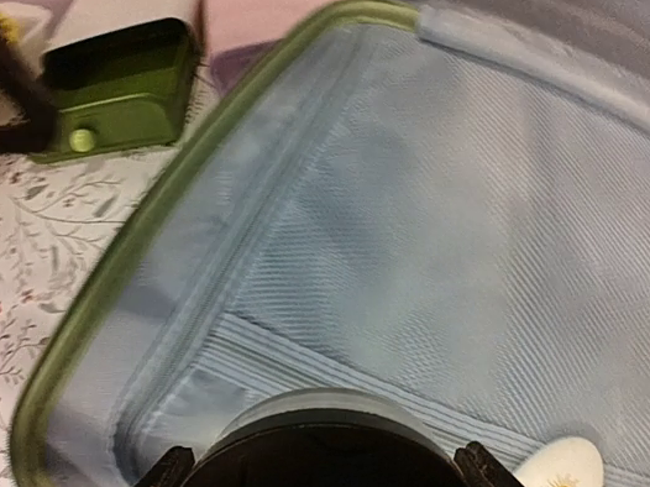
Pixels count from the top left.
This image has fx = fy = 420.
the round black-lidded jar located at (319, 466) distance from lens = 6.5 cm.
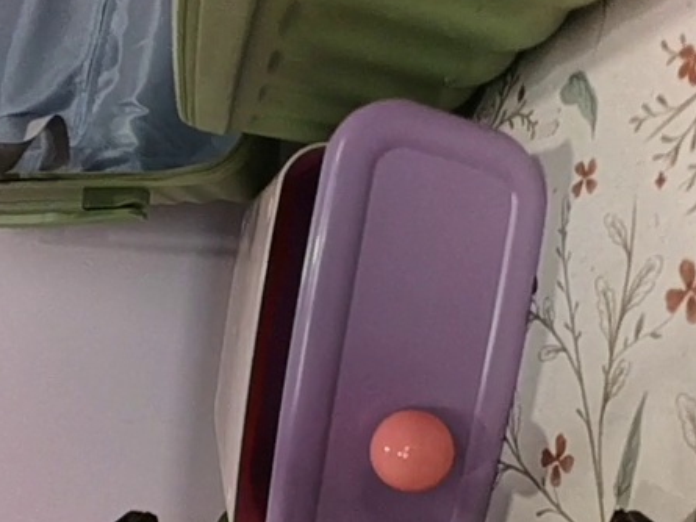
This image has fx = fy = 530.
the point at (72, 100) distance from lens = 42.3 cm.
